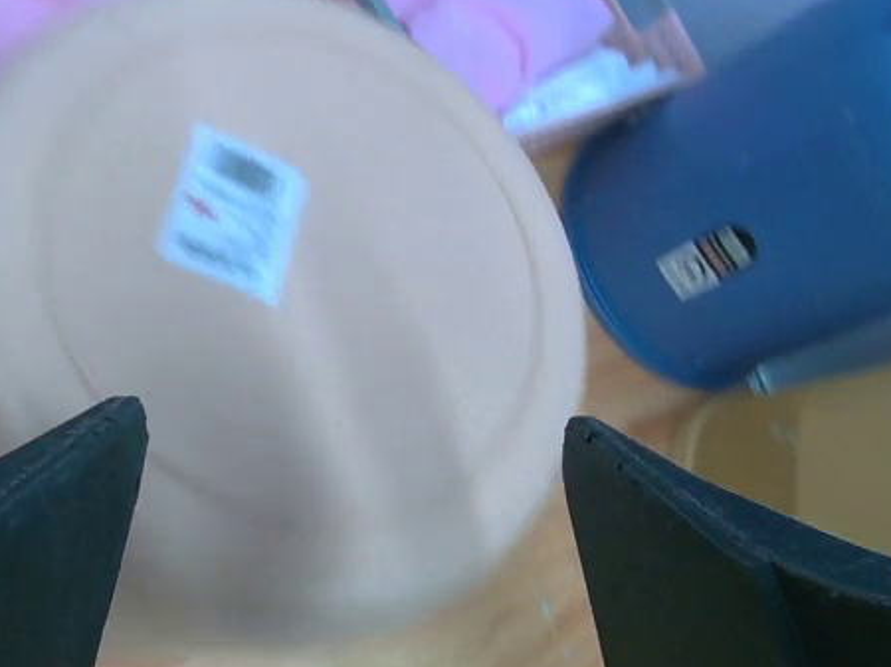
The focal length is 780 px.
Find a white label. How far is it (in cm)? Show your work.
Location: (230, 230)
Edge pixels: (175, 195), (296, 234)
Apparent size = √((296 - 175)² + (234 - 195)²) = 127 px
True size ≈ 3.4 cm
Distance = focal length × true size / apparent size = 780 × 3.4 / 127 = 20.9 cm
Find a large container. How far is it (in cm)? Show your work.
Location: (789, 204)
Edge pixels: (749, 51), (863, 323)
Apparent size = √((863 - 749)² + (323 - 51)²) = 295 px
True size ≈ 19.7 cm
Distance = focal length × true size / apparent size = 780 × 19.7 / 295 = 52.1 cm
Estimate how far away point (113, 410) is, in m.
0.139
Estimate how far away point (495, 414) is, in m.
0.221
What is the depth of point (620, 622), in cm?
11.6
